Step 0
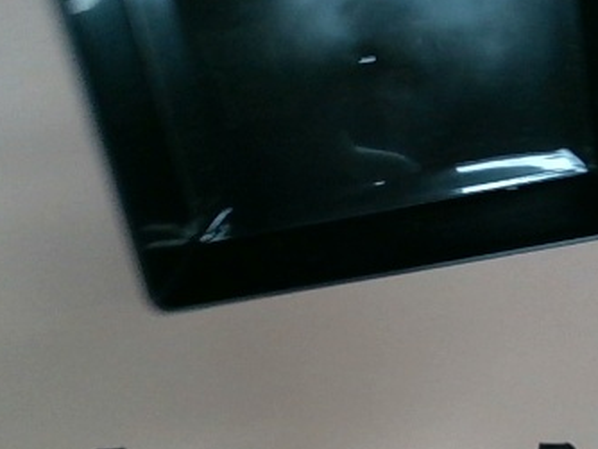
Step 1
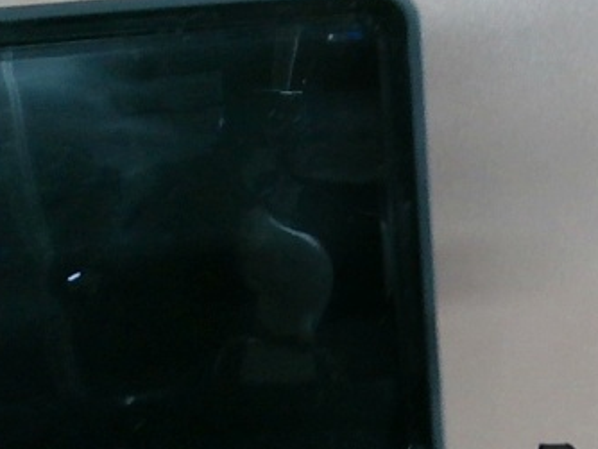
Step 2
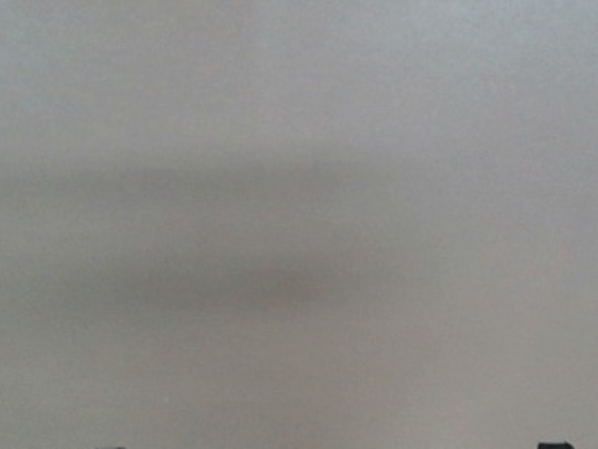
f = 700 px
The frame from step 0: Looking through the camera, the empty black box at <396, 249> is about 46.6 cm away.
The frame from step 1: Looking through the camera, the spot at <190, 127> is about 31.7 cm away.
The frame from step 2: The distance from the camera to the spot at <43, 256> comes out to 66.1 cm.
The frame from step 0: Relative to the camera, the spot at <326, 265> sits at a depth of 47.1 cm.
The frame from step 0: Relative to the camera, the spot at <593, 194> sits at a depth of 45.9 cm.
